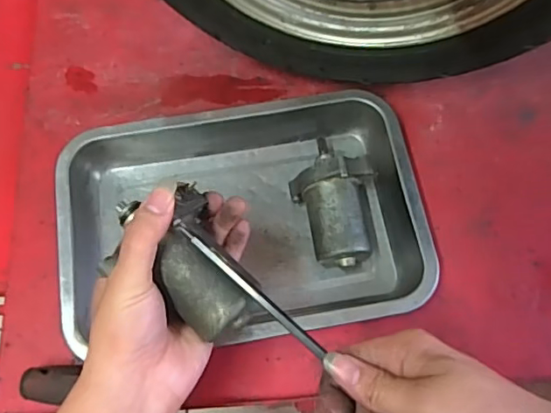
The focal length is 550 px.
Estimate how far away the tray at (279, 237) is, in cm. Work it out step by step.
Edges: (58, 254), (423, 201)
Real span ≈ 33.1 cm
Span in pixels = √((423 − 58)² + (254 − 201)²) = 369 px
Depth = focal length × real span ÷ span in pixels = 550 × 33.1 ÷ 369 = 49.3 cm
